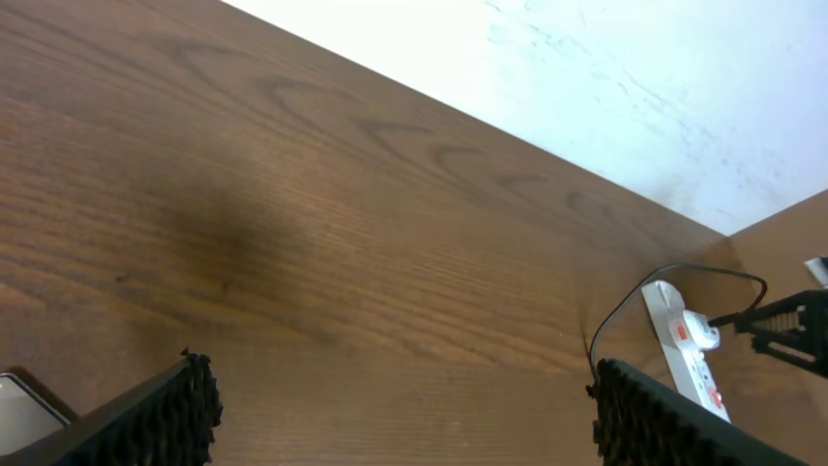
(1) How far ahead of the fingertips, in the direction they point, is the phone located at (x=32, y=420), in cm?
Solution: 7.8cm.
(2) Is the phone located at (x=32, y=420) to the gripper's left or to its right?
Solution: Left.
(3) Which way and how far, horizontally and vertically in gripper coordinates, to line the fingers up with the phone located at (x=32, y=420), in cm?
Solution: Left 19.5cm, down 10.6cm.
